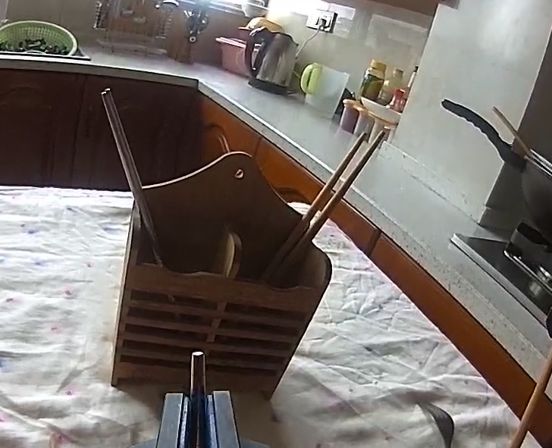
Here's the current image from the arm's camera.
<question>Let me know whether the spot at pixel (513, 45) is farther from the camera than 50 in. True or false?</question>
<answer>false</answer>
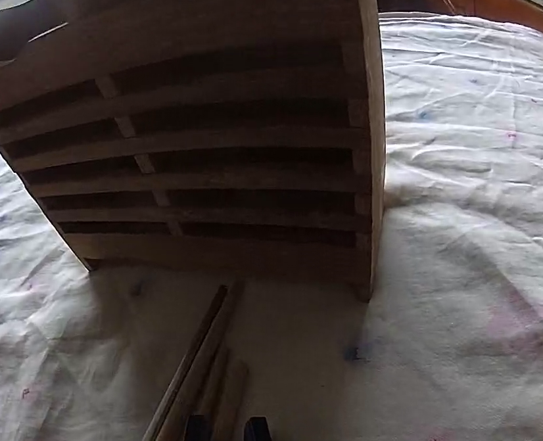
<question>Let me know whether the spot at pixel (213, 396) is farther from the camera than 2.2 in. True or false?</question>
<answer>true</answer>
